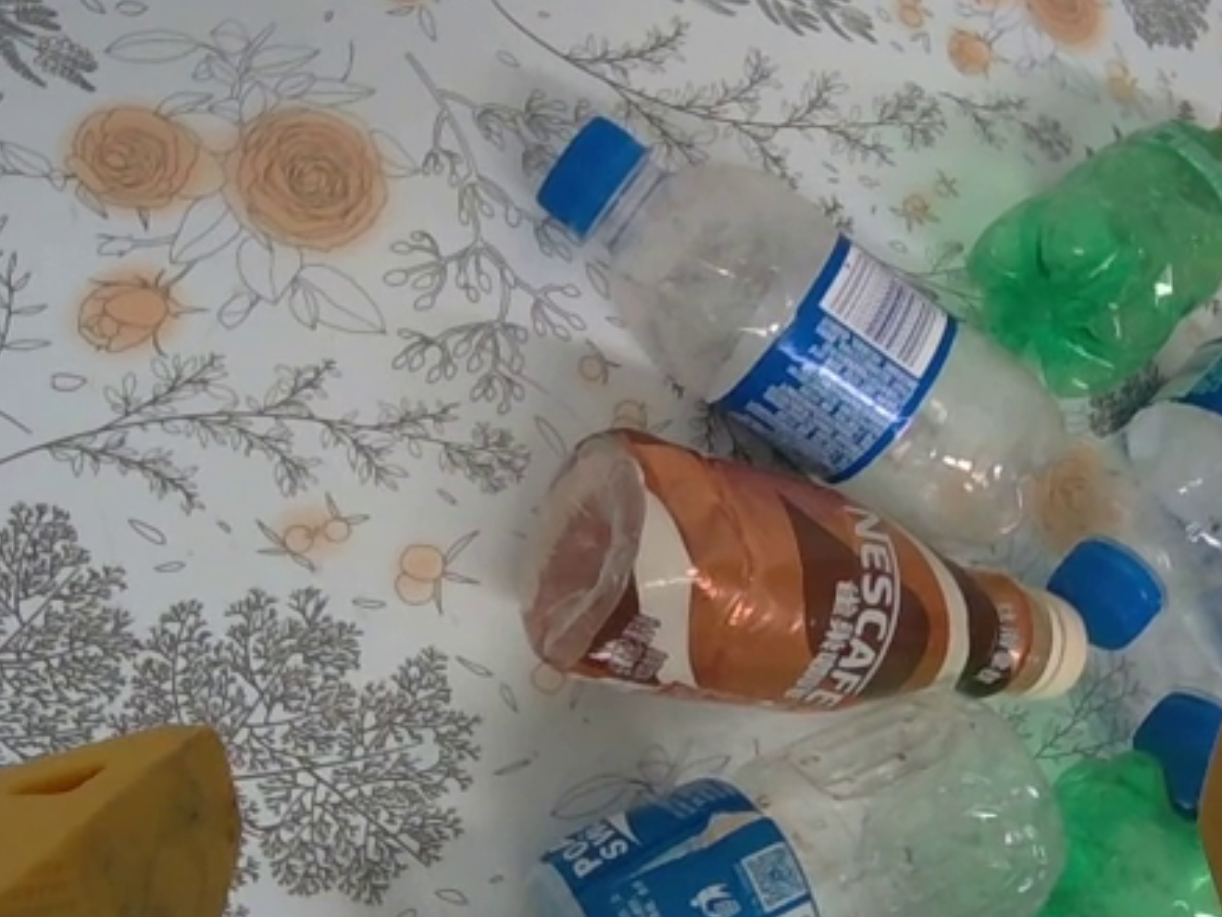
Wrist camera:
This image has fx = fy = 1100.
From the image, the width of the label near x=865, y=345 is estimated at 5 centimeters.
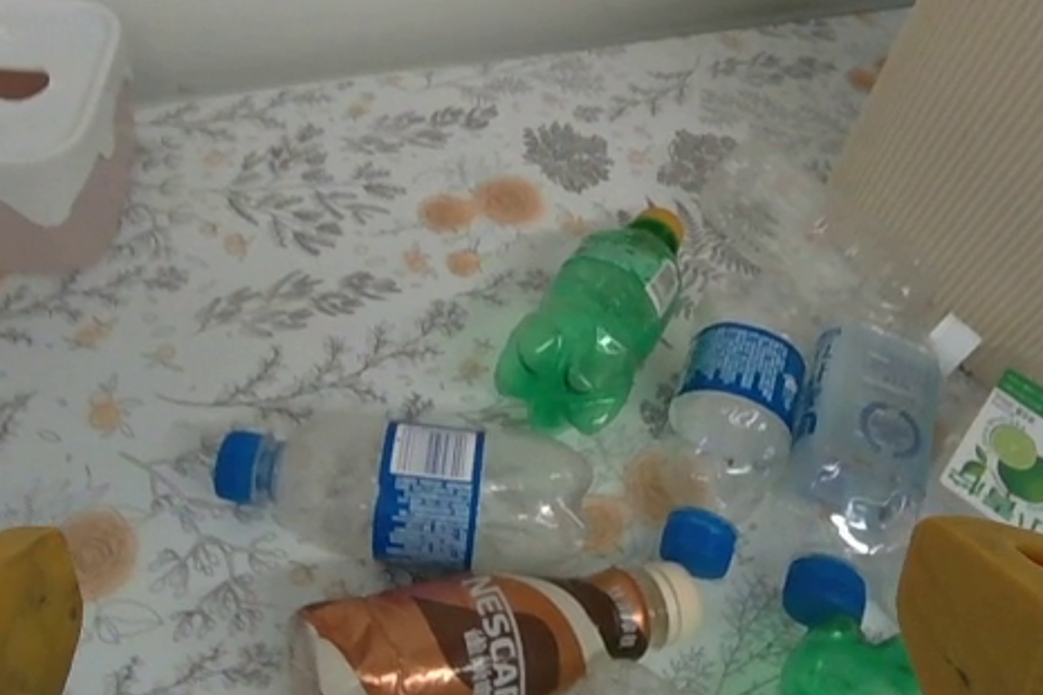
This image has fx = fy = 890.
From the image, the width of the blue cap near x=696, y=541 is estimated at 3 centimeters.
